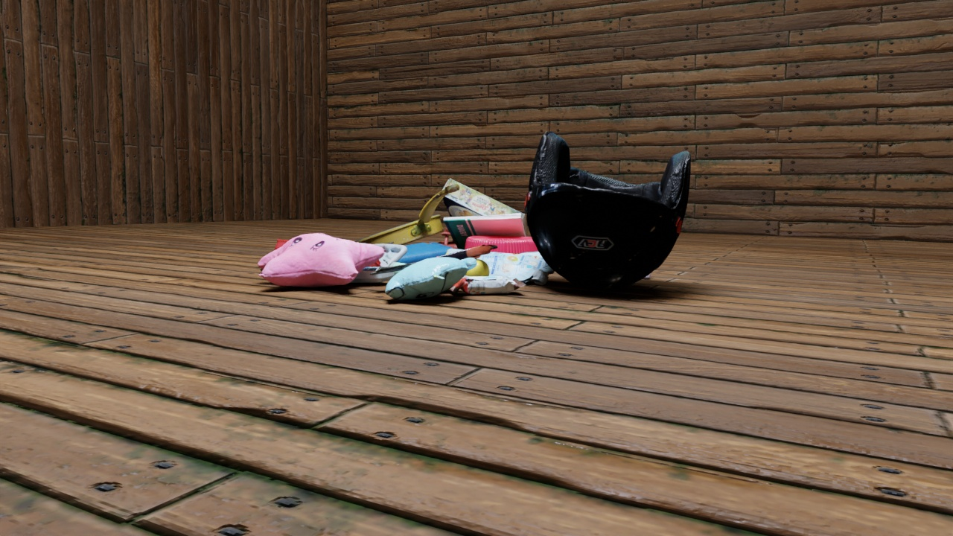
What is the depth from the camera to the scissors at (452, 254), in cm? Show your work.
Edges: (365, 268), (491, 250)
Physical size parallel to the image plane: about 19.0 cm
Size in the image = sqrt((491 - 365)^2 + (268 - 250)^2) = 127 px
Focal length: about 680 px
Depth = focal length * physical size / size in the image = 680 * 19.0 / 127 = 101.7 cm
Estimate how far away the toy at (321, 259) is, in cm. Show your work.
Edges: (259, 260), (380, 259)
Physical size parallel to the image plane: about 17.9 cm
Size in the image = sqrt((380 - 259)^2 + (260 - 259)^2) = 121 px
Depth = focal length * physical size / size in the image = 680 * 17.9 / 121 = 100.6 cm
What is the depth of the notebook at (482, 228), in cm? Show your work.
Edges: (449, 232), (527, 228)
Physical size parallel to the image plane: about 15.9 cm
Size in the image = sqrt((527 - 449)^2 + (232 - 228)^2) = 78 px
Depth = focal length * physical size / size in the image = 680 * 15.9 / 78 = 138.6 cm
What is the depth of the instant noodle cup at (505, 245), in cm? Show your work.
Edges: (464, 244), (535, 245)
Physical size parallel to the image plane: about 13.3 cm
Size in the image = sqrt((535 - 464)^2 + (245 - 244)^2) = 71 px
Depth = focal length * physical size / size in the image = 680 * 13.3 / 71 = 127.4 cm
